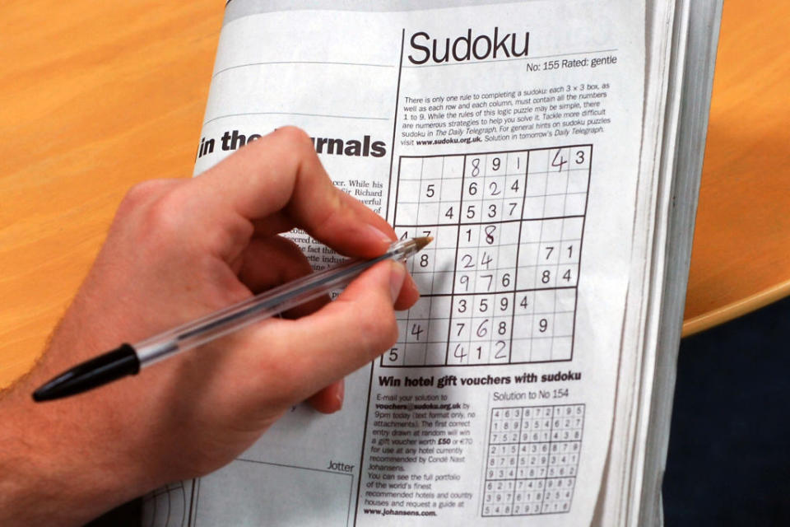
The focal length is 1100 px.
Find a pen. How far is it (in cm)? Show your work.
Pixel: (214, 326)
Edge pixels: (33, 398), (428, 237)
Size in the image = sqrt((428 - 33)**2 + (398 - 237)**2) = 427 px
Physical size ~ 14.2 cm
Depth = focal length * physical size / size in the image = 1100 * 14.2 / 427 = 36.6 cm
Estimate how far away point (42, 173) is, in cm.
52.9
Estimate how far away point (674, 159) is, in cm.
43.0
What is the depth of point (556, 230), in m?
0.44
